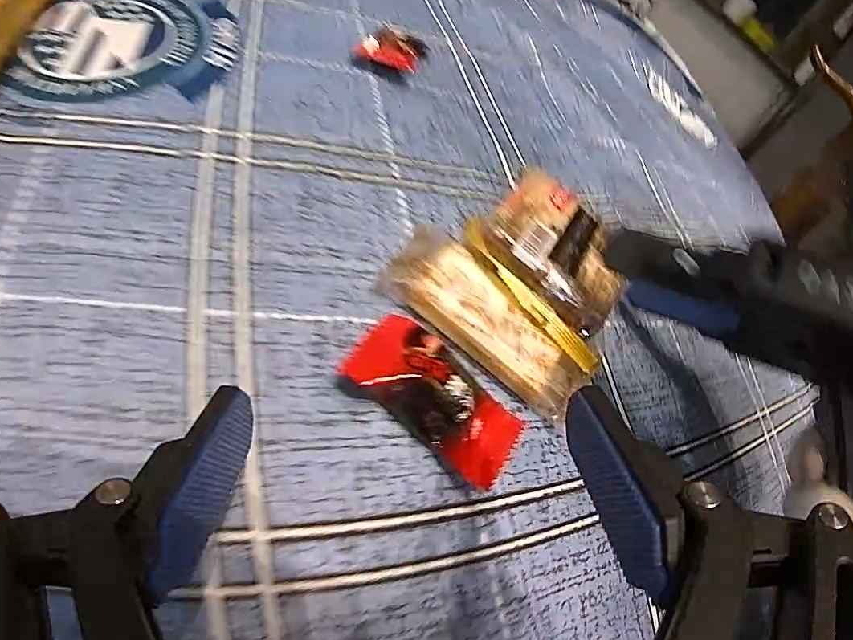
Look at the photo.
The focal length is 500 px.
The physical width of the small red foil snack packet at (401, 364) comes out to 2.6 centimetres.
